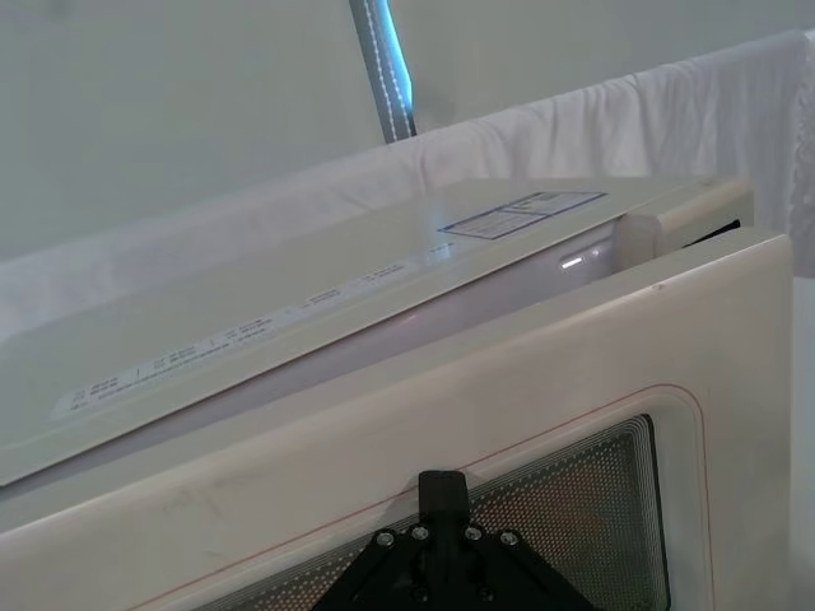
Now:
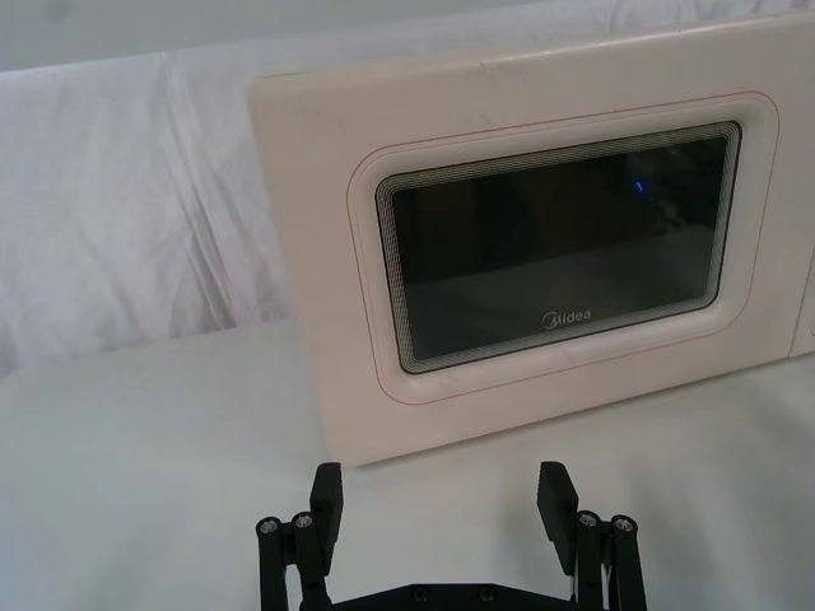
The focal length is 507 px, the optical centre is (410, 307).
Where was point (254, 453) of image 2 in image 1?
out of view
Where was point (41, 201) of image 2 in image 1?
out of view
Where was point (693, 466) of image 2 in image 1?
out of view
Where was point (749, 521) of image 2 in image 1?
out of view
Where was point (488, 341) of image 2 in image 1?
out of view
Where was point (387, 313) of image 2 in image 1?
out of view
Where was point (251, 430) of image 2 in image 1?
out of view
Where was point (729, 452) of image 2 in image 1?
out of view
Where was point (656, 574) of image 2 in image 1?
out of view
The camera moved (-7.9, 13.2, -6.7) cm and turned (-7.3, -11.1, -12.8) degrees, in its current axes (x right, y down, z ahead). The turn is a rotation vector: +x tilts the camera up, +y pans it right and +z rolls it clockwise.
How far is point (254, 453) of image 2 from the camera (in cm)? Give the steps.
Same point in image 1: out of view, so can't triangulate
Estimated depth ≈ 39.0 cm
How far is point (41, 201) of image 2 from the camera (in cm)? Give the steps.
Same point in image 1: out of view, so can't triangulate
Estimated depth ≈ 55.3 cm
